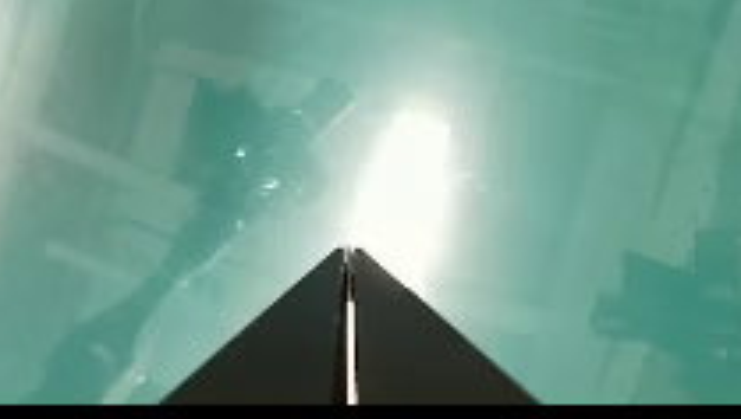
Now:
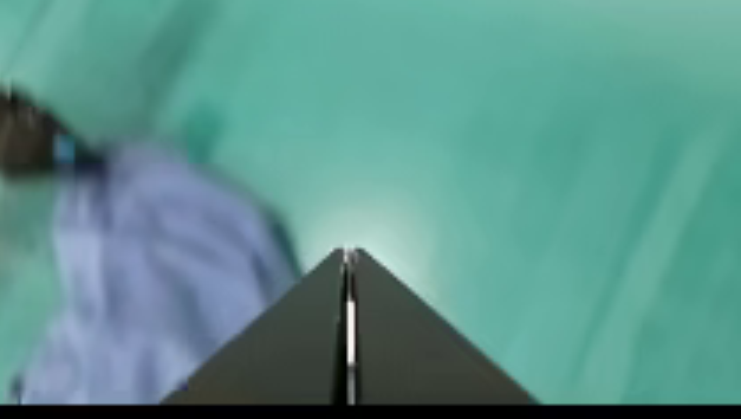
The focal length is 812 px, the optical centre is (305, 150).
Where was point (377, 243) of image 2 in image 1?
[348, 111]
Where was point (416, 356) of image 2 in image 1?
on the gripper
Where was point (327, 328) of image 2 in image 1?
on the gripper
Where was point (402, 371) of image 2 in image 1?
on the gripper
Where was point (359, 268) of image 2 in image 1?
on the gripper
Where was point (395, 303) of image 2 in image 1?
on the gripper
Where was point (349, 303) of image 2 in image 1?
on the gripper
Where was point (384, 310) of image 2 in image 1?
on the gripper
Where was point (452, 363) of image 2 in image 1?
on the gripper
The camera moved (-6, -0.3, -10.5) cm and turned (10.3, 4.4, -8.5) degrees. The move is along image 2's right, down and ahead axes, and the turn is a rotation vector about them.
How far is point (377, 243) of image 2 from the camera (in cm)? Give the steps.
In image 1: (348, 111)
Lens distortion: small
Without the rotation = (348, 111) rotated by (-10.3, -4.4, 8.5) degrees = (280, 259)
Disparity in x = 280 − 377 = -97 px
Pixels from centre = 280 − 305 = -25 px
Depth = (focal length × move right − pixels from centre × move ahead) ÷ disparity = (812 × (-6) − (-25) × (-10.5)) ÷ (-97) = (-4872 − 262.5) ÷ (-97) = -5134.5 ÷ (-97) = 52.9 cm
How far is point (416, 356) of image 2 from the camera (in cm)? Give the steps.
In image 1: it moves with the camera, so can't triangulate
Estimated depth ≈ 11.6 cm
